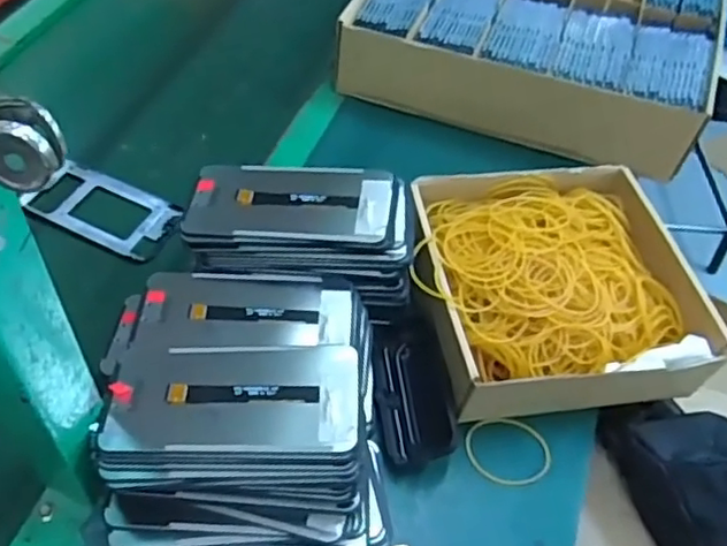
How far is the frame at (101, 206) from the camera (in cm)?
66.8
